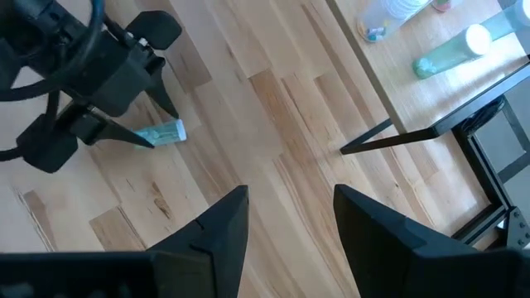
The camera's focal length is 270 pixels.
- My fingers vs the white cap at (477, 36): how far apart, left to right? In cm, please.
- I need to move sideways to line up with the white cap at (477, 36), and the move is 15.9 centimetres right.
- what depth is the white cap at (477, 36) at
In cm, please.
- In camera coordinates, the white cap at (477, 36) has a depth of 21.7 centimetres.
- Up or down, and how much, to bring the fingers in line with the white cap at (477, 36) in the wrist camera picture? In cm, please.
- Relative to where the jaws point in the wrist view, the white cap at (477, 36) is 6.7 centimetres up.
